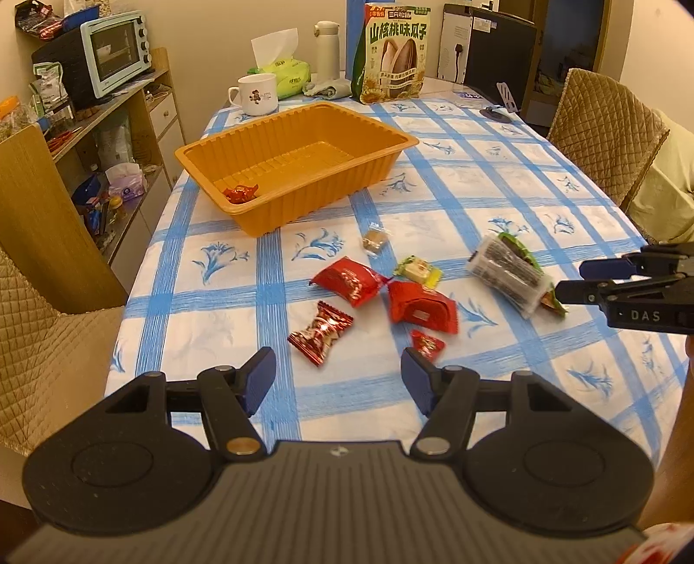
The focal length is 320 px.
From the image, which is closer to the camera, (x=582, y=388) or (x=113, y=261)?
(x=582, y=388)

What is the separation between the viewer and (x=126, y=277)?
0.861m

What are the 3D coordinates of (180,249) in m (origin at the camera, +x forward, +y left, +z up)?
(0.352, 0.187, 0.030)

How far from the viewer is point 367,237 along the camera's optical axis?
1.134 ft

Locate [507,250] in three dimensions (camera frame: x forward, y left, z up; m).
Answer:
(0.299, -0.173, 0.025)

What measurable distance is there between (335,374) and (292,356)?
0.128 feet

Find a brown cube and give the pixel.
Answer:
(375,239)

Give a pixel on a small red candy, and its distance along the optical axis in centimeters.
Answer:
[427, 344], 25.1 centimeters

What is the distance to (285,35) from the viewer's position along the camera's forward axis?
0.626 metres

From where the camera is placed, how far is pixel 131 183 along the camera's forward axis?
0.928 metres

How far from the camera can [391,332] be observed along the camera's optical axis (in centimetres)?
28.0

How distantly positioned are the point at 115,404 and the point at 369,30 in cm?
72.2

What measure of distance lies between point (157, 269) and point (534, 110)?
3.683 metres

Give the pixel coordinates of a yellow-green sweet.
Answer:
(417, 270)

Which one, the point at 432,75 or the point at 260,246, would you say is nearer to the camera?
the point at 260,246

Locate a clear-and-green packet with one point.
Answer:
(508, 271)

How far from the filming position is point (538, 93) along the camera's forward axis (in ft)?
8.178

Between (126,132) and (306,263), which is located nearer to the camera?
(306,263)

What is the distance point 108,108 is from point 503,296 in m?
1.115

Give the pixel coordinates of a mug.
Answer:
(256,93)

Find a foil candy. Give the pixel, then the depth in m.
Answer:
[320, 333], 0.259 m

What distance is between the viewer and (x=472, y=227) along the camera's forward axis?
377 mm

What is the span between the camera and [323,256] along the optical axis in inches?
13.49
